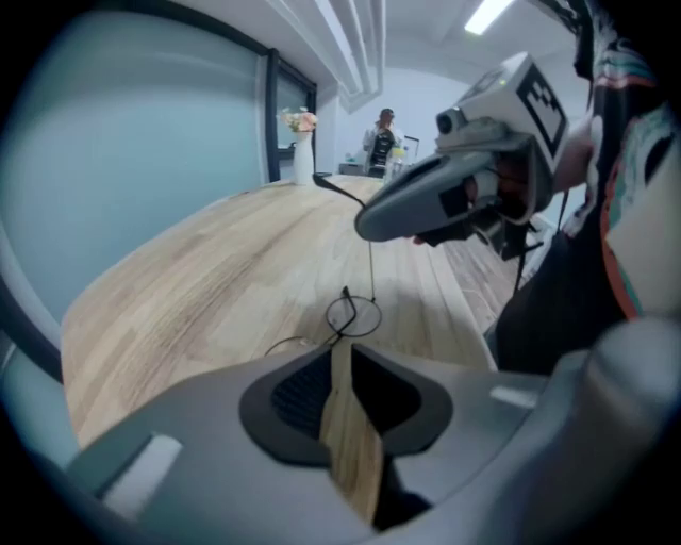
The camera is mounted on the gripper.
Where along the depth axis is the light wooden table at (202, 277), counting from the camera? The camera sees the light wooden table at (202, 277) at a depth of 19.2 centimeters.
Out of the spot at (199, 280) and the spot at (386, 198), which is closer in? Between the spot at (199, 280) and the spot at (386, 198), the lens is nearest to the spot at (386, 198).
Please report the distance between the lens and the spot at (298, 326). The spot at (298, 326) has a depth from the camera of 14.9 centimeters.
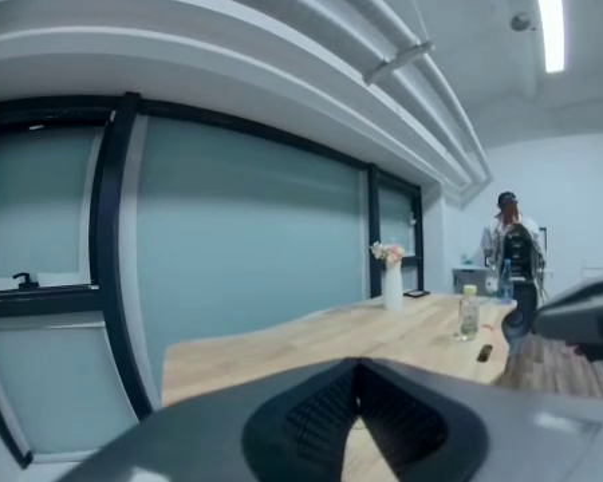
Where along the depth axis is the spot at (382, 101), counting from the camera? The camera sees the spot at (382, 101) at a depth of 120.8 centimeters.
Out of the spot at (480, 350) and the spot at (315, 383), which is closer in? Between the spot at (480, 350) and the spot at (315, 383), the lens is nearest to the spot at (315, 383).
Please report the distance between the lens and the spot at (461, 391). The spot at (461, 391) has a depth from the camera of 4.6 centimeters.
